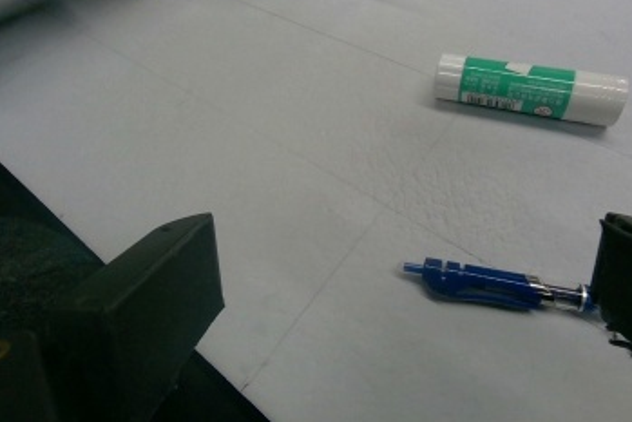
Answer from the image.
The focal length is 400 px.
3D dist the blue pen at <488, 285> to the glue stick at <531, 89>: 10.9 cm
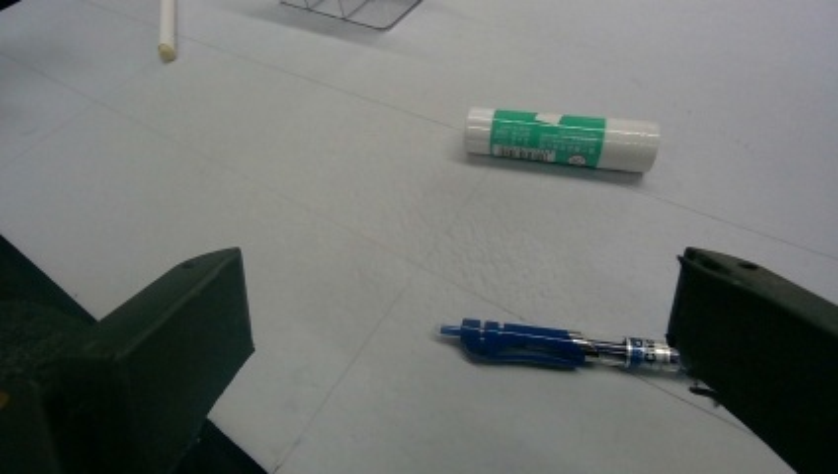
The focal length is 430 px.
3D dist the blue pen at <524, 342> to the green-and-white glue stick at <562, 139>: 10.9 cm
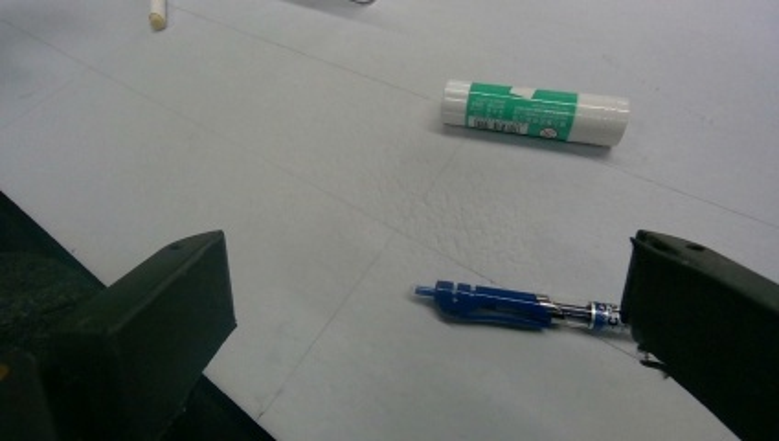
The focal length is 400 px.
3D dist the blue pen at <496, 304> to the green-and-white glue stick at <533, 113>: 10.8 cm
